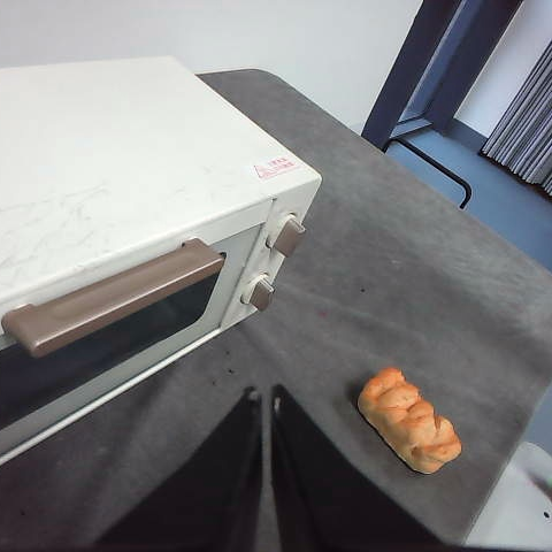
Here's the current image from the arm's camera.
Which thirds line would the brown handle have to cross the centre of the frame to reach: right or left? Right.
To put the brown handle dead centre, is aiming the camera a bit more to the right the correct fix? No.
